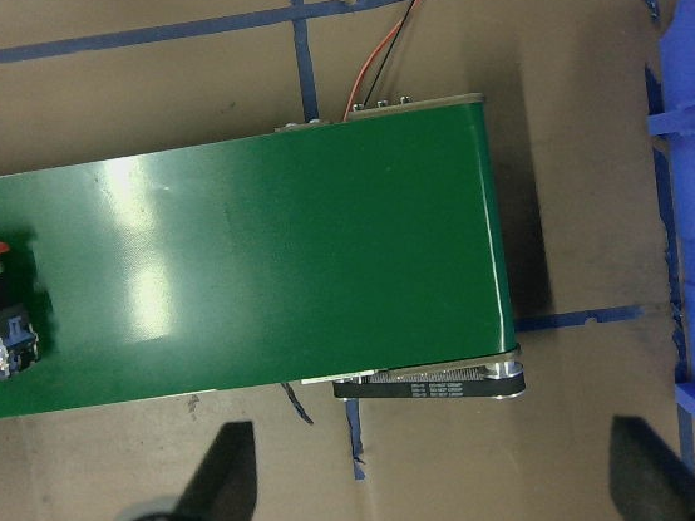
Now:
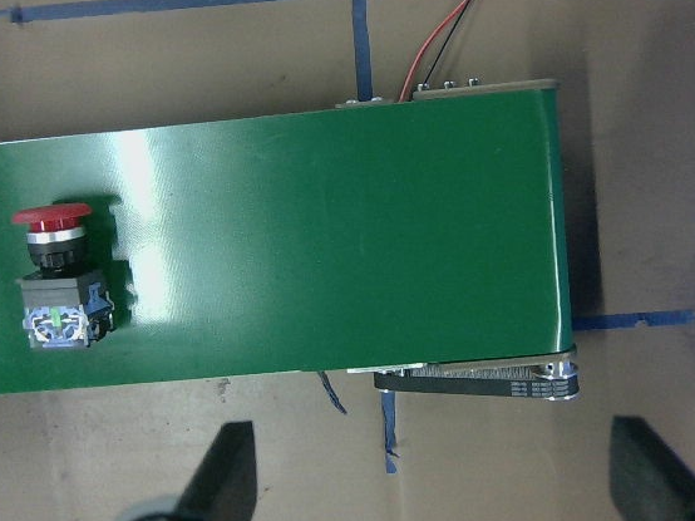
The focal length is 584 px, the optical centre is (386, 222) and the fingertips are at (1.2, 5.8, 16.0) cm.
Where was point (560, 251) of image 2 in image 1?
[497, 256]
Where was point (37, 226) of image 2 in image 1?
out of view
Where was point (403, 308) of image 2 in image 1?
[349, 318]
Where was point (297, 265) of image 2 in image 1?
[234, 283]
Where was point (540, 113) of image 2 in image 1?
[470, 126]
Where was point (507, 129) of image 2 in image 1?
[439, 143]
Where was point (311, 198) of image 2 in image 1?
[251, 220]
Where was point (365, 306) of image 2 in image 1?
[312, 319]
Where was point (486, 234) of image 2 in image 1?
[425, 244]
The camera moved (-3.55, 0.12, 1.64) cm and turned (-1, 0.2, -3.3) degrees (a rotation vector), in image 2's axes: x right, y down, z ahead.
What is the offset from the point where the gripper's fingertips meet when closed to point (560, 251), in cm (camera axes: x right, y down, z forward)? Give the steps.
In image 1: (497, 256)
Lens distortion: small
Corrected for the turn = (497, 256) rotated by (1, -0.2, 3.3) degrees = (493, 252)
Disparity in x = 493 − 560 = -67 px
Pixels from centre = 493 − 386 = 107 px
Depth = (focal length × move right − pixels from centre × move ahead) ÷ disparity = (584 × (-3.55) − 107 × 1.64) ÷ (-67) = (-2073.2 − 175.48) ÷ (-67) = -2248.68 ÷ (-67) = 33.6 cm
Right of the camera = (x − centre x) × depth ÷ focal length = (560 − 386) × 33.6 ÷ 584 = 10.0 cm
Down from the camera = (y − centre y) × depth ÷ focal length = (251 − 222) × 33.6 ÷ 584 = 1.7 cm
From the fingertips = (right, down, depth) − fingertips = (10.0, 1.7, 33.6) − (1.2, 5.8, 16.0) = (8.8, -4.1, 17.6) cm
Would closing now pinch that exact spot? no
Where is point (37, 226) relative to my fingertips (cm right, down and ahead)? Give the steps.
In image 1: out of view, so can't triangulate
Estimated depth ≈ 32.5 cm
Right of the camera = (x − centre x) × depth ÷ focal length = (37 − 386) × 32.5 ÷ 584 = -19.4 cm
Down from the camera = (y − centre y) × depth ÷ focal length = (226 − 222) × 32.5 ÷ 584 = 0.2 cm
From the fingertips = (right, down, depth) − fingertips = (-19.4, 0.2, 32.5) − (1.2, 5.8, 16.0) = (-20.6, -5.6, 16.5) cm
Would closing now pinch that exact spot? no
